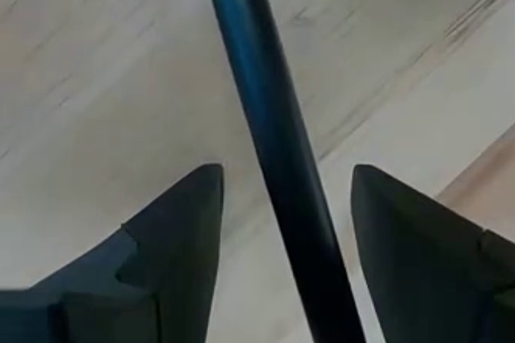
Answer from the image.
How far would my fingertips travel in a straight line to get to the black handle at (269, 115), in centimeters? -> 3.0 cm
